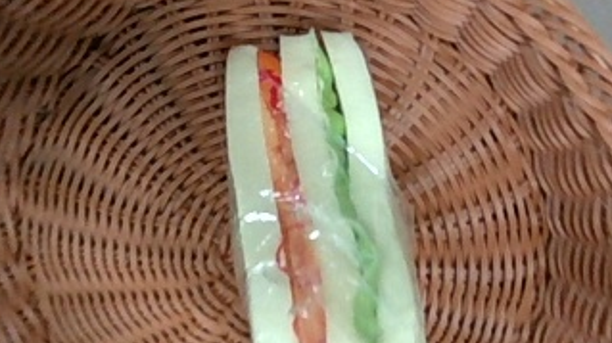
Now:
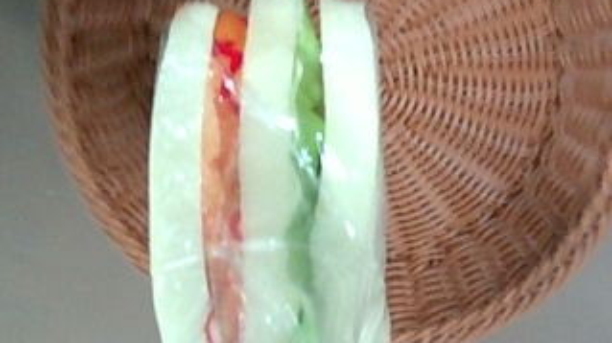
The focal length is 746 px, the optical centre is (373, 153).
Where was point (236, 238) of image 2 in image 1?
moved
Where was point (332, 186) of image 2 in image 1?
moved
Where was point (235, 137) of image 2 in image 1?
moved
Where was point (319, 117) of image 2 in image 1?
moved
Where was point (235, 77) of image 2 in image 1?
moved
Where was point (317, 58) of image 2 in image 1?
moved
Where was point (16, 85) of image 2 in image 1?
out of view
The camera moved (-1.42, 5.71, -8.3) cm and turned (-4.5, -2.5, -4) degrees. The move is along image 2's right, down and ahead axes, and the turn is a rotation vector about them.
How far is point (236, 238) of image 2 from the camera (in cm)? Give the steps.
Match in image 1: it moved, so can't triangulate
Estimated depth: about 13.6 cm
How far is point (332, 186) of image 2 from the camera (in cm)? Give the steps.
Match in image 1: it moved, so can't triangulate
Estimated depth: about 14.0 cm
